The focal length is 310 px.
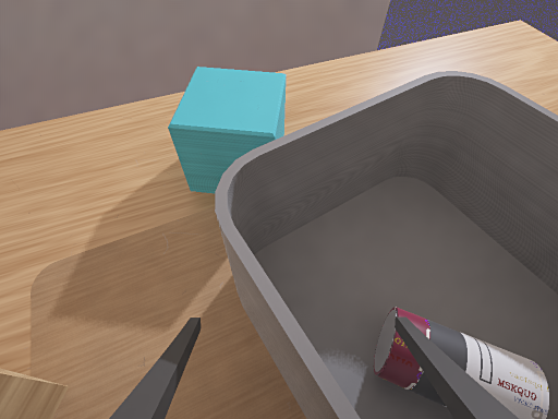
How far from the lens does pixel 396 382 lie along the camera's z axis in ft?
0.45

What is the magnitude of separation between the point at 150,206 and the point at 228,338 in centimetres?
10.6

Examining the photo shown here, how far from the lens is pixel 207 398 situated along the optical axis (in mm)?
152

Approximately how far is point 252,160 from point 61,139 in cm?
21.1

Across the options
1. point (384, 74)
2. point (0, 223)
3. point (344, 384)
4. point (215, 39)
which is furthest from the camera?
point (215, 39)

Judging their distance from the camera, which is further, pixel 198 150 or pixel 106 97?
pixel 106 97

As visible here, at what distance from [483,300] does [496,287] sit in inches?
0.52

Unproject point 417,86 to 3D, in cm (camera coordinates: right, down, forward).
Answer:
(7.1, -6.3, 16.0)

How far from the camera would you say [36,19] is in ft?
1.37

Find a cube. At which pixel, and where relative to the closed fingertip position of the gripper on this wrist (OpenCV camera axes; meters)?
(225, 121), offset (-0.039, -0.098, 0.044)

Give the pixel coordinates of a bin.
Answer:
(399, 232)

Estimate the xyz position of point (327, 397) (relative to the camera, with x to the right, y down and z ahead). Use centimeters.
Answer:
(1.3, 4.9, 8.0)

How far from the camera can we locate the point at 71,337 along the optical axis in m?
0.17

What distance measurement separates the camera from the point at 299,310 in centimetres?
17.4

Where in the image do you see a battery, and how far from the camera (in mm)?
[473, 357], 131 mm

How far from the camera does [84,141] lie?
0.25 metres

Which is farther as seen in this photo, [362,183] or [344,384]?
[362,183]

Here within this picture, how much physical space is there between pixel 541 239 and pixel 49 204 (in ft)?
1.02

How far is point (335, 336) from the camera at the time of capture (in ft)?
0.54

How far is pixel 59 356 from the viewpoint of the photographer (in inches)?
6.36
